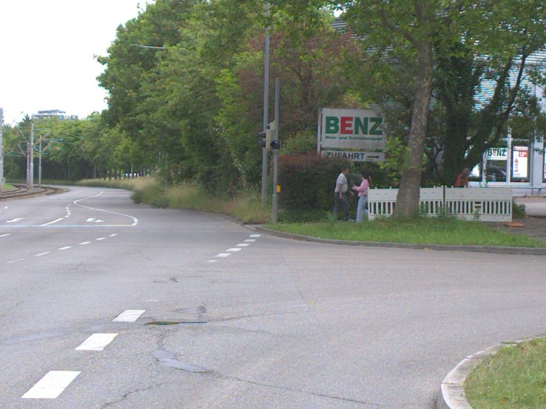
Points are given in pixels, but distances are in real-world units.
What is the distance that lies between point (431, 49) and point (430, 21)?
2.88 ft

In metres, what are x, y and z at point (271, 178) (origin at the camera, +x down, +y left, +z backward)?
(-0.91, 0.05, -61.19)

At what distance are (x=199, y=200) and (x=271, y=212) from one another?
23.7m

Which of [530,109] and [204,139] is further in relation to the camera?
[204,139]

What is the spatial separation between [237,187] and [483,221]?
2922cm

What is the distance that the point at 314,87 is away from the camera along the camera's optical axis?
58642 millimetres

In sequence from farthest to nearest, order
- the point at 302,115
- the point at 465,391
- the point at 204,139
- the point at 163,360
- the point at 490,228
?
1. the point at 204,139
2. the point at 302,115
3. the point at 490,228
4. the point at 163,360
5. the point at 465,391

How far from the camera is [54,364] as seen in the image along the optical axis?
13504 millimetres

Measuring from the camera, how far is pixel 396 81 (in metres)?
49.6

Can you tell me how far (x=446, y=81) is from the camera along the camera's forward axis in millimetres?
45698

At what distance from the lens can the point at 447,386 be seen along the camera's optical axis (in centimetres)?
1259

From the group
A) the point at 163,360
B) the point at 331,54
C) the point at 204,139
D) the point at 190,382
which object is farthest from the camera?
the point at 204,139

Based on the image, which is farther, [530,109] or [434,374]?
[530,109]

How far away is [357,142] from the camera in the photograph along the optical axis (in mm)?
54215

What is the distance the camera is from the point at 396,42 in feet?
147

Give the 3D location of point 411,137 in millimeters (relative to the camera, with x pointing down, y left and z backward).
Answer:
(-2012, -4181, -51776)

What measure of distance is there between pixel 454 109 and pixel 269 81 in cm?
819

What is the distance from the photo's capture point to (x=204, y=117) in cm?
7120

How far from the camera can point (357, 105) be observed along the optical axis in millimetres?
58817

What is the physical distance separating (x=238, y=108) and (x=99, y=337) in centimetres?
4383

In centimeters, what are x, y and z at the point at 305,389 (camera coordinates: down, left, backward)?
(134, -24, -1248)

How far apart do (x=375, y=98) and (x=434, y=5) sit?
6373mm

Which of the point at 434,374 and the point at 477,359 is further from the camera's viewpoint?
the point at 477,359
